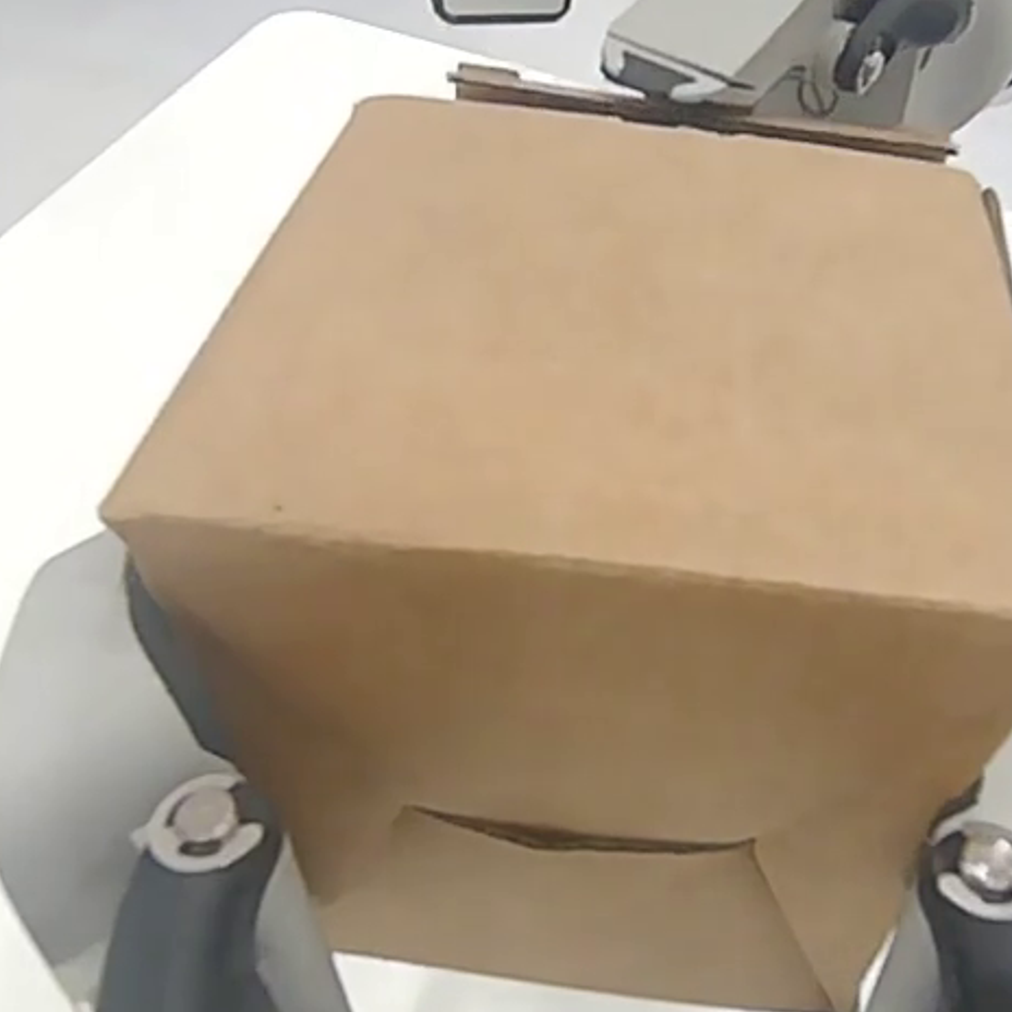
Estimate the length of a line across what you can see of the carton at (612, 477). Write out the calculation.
Real size ~ 10.5 cm
Edge pixels: (532, 980), (669, 129)
Apparent size = sqrt((669 - 532)**2 + (980 - 129)**2) = 862 px
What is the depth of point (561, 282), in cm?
10.2
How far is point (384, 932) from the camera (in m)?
0.130
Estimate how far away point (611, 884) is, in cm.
11.7
